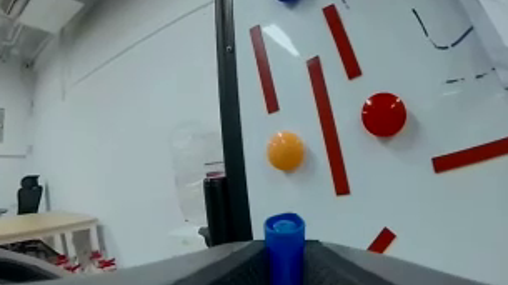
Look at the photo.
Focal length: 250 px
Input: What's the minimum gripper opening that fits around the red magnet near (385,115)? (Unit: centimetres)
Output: Probably around 2.9 centimetres.
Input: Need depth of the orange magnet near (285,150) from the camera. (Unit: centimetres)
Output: About 18.4 centimetres from the camera.
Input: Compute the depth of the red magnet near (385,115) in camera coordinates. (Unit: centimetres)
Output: Roughly 15.9 centimetres from the viewpoint.
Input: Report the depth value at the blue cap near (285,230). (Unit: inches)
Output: Depth: 4.0 inches.
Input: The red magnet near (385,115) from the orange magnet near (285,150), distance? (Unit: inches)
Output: Best guess: 3.0 inches.
